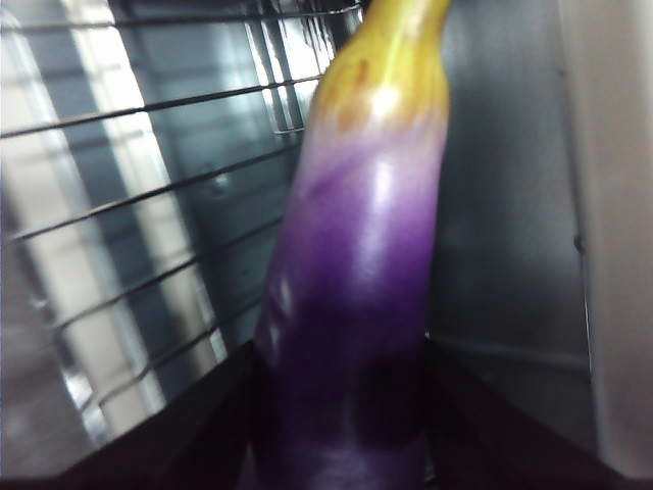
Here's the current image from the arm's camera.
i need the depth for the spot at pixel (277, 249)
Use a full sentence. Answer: In this image, the depth of the spot at pixel (277, 249) is roughly 109 mm.
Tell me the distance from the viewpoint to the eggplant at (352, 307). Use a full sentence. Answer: The camera sees the eggplant at (352, 307) at a depth of 98 mm.
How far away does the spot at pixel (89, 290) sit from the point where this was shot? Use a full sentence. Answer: The estimated depth of the spot at pixel (89, 290) from the camera is 190 mm.
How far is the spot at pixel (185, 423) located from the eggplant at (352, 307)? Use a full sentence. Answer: In the real scene, the spot at pixel (185, 423) and the eggplant at (352, 307) are separated by 39 mm, point to point.
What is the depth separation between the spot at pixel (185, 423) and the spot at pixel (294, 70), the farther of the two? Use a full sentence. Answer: How much farther the spot at pixel (294, 70) is than the spot at pixel (185, 423) from the camera: 164 mm.
